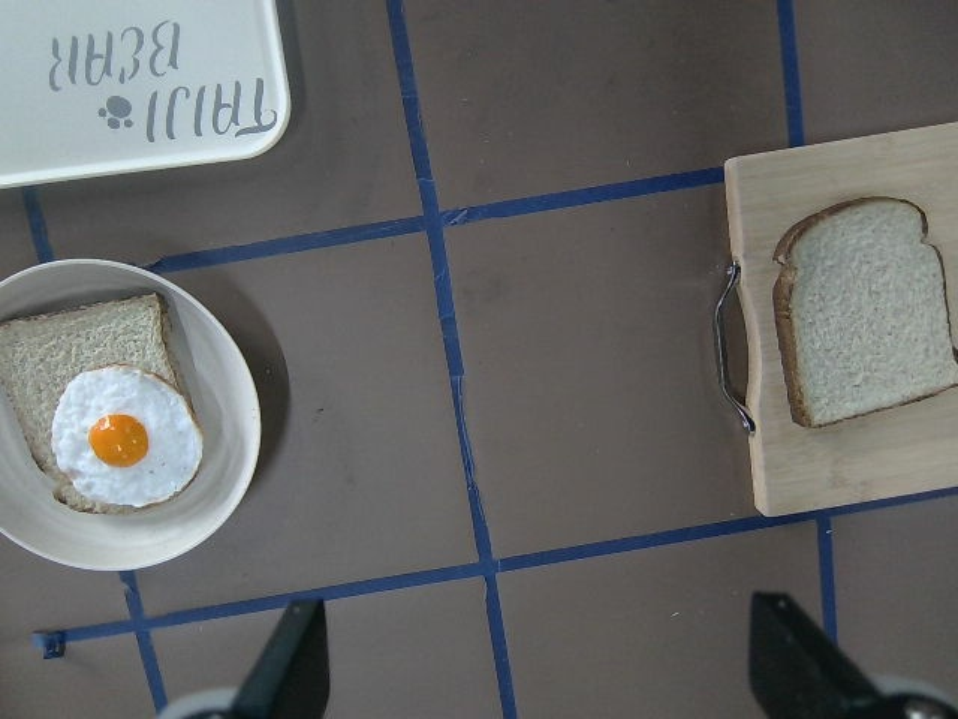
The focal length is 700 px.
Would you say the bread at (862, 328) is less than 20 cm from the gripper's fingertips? No.
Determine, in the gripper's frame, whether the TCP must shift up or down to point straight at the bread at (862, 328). Up.
